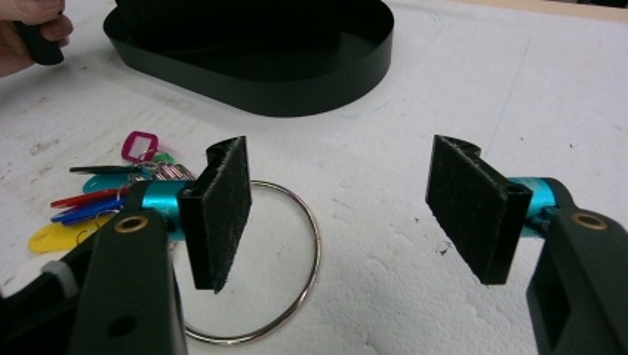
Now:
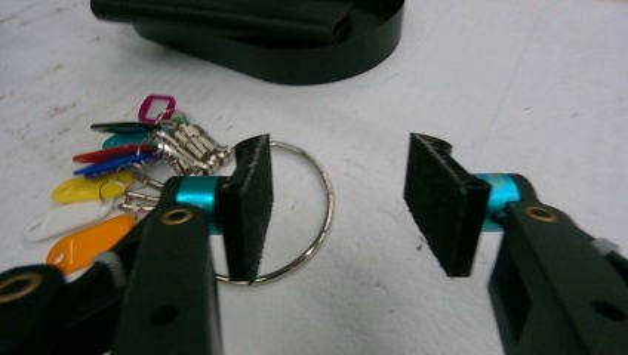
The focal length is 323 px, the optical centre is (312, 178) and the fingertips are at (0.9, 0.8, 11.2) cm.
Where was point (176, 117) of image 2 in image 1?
[159, 156]
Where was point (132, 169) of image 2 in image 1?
[112, 214]
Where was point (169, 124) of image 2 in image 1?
[151, 166]
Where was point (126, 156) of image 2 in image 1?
[106, 201]
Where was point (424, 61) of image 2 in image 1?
[415, 87]
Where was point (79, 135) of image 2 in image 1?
[60, 174]
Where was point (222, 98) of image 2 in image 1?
[208, 132]
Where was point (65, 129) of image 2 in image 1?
[47, 168]
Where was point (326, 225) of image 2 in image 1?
[316, 269]
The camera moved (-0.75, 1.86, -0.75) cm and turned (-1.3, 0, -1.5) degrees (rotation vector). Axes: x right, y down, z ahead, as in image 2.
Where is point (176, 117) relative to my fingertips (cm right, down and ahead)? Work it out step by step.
Same point in image 1: (159, 156)
Lens distortion: small
With the camera's turn undone = (159, 156) rotated by (1.3, 0, 1.5) degrees = (159, 145)
Parallax in y = 145 − 117 = 28 px
Pixels from centre = 145 − 178 = -33 px
Depth = (focal length × move down − pixels from centre × move ahead) / parallax = (323 × 1.86 − (-33) × (-0.75)) / 28 = (600.78 − 24.75) / 28 = 576.03 / 28 = 20.6 cm
Right of the camera = (x − centre x) × depth / focal length = (176 − 312) × 20.6 / 323 = -8.7 cm
Down from the camera = (y − centre y) × depth / focal length = (117 − 178) × 20.6 / 323 = -3.9 cm
Offset = (right, down, depth) − fingertips = (-8.7, -3.9, 20.6) − (0.9, 0.8, 11.2) = (-9.6, -4.7, 9.4) cm
Would closing now pinch that exact spot? no
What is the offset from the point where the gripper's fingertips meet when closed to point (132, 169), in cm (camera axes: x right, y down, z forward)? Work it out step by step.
Same point in image 1: (112, 214)
Lens distortion: small
With the camera's turn undone = (112, 214) rotated by (1.3, 0, 1.5) degrees = (112, 201)
Parallax in y = 201 − 169 = 32 px
Pixels from centre = 201 − 178 = 23 px
Depth = (focal length × move down − pixels from centre × move ahead) / parallax = (323 × 1.86 − 23 × (-0.75)) / 32 = (600.78 − (-17.25)) / 32 = 618.03 / 32 = 19.3 cm
Right of the camera = (x − centre x) × depth / focal length = (132 − 312) × 19.3 / 323 = -10.8 cm
Down from the camera = (y − centre y) × depth / focal length = (169 − 178) × 19.3 / 323 = -0.5 cm
Offset = (right, down, depth) − fingertips = (-10.8, -0.5, 19.3) − (0.9, 0.8, 11.2) = (-11.7, -1.3, 8.1) cm
Would closing now pinch that exact spot? no
